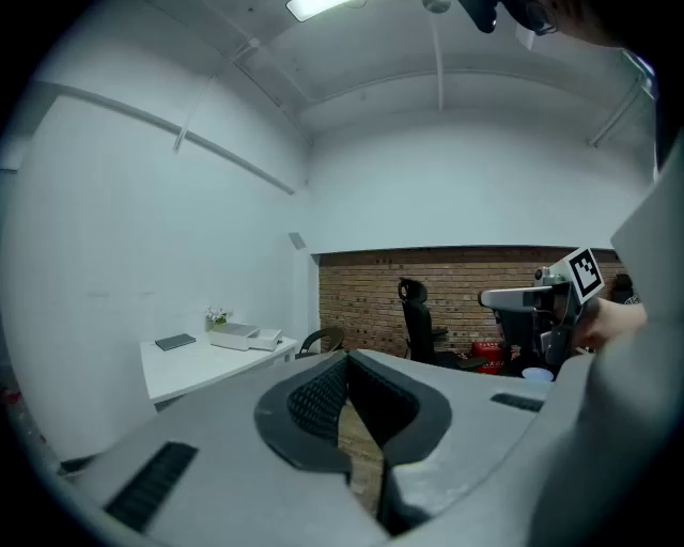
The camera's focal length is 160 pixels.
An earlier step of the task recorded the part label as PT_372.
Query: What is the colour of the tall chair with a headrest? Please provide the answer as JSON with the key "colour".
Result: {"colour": "black"}
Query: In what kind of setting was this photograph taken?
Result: An indoor room, resembling an office
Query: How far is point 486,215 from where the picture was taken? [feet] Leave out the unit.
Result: 3.7
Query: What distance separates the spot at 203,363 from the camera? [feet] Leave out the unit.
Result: 1.8
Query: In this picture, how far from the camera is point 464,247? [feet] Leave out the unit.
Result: 4.3
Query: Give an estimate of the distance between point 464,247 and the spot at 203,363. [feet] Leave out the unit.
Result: 6.8
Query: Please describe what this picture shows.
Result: A wide-angle view from a gripper shows its grey jaws with black pads in the foreground, with a white table, chairs, a partly brick wall and a hand holding a device bearing a square black-and-white marker beyond them.
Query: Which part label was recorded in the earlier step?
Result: PT_372
